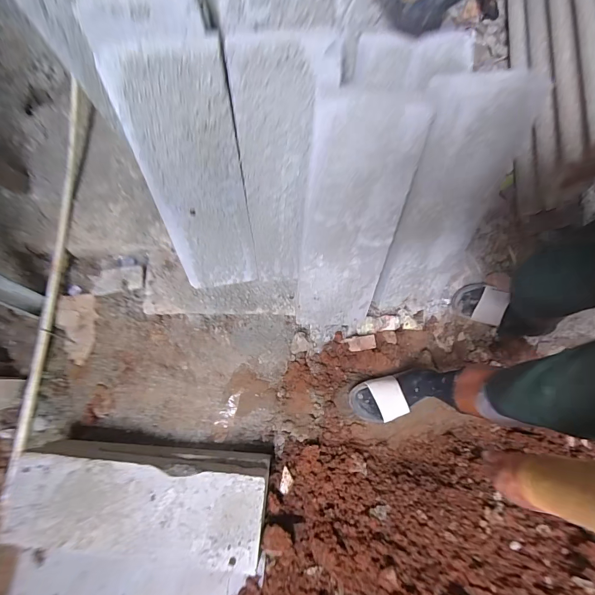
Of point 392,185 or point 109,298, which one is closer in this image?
point 392,185

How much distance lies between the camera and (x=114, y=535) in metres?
0.763

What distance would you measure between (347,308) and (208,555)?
65.1 centimetres

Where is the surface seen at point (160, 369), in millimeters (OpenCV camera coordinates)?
(-403, 211, 1010)

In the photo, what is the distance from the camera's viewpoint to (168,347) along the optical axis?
1.022 meters

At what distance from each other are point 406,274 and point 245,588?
83.7 centimetres

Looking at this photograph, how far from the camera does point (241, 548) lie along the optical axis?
746mm

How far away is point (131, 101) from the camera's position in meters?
0.589

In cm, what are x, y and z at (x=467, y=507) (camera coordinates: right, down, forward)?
(37.2, 45.8, 75.1)

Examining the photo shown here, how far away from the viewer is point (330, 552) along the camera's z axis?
2.375 ft

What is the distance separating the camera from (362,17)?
1.933ft

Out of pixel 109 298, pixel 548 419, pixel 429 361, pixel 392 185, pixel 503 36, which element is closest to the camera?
pixel 548 419

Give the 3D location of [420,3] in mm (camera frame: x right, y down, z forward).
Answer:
(193, -461, 540)

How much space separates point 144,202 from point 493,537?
1.261 meters

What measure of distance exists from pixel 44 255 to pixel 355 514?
3.820 feet

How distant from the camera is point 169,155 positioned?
673 mm

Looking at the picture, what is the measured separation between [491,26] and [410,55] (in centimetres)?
98.3

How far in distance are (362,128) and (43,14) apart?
0.601 metres

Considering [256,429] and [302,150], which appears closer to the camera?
[302,150]

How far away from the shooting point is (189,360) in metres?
1.013

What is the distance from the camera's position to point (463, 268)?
1.056 metres

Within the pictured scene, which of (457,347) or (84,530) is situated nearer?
(84,530)

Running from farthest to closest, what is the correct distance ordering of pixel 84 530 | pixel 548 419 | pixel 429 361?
pixel 429 361, pixel 84 530, pixel 548 419
